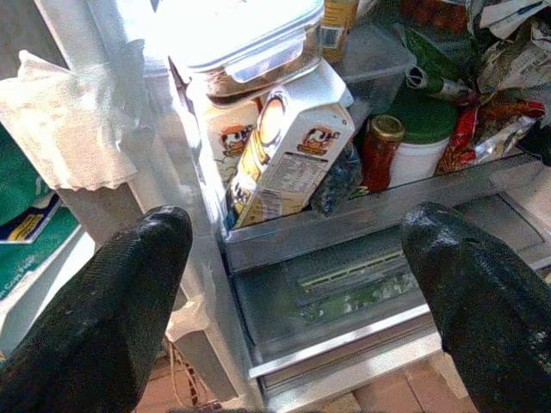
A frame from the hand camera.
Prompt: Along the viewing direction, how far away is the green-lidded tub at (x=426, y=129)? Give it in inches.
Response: 16.0 in.

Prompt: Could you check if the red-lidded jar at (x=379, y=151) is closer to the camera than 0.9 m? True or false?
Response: True.

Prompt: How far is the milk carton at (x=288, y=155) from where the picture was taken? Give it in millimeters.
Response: 340 mm.

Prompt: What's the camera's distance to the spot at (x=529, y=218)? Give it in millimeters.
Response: 541 mm.

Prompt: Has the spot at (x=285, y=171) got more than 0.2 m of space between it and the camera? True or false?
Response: True.

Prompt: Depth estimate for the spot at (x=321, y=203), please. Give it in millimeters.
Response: 395 mm.

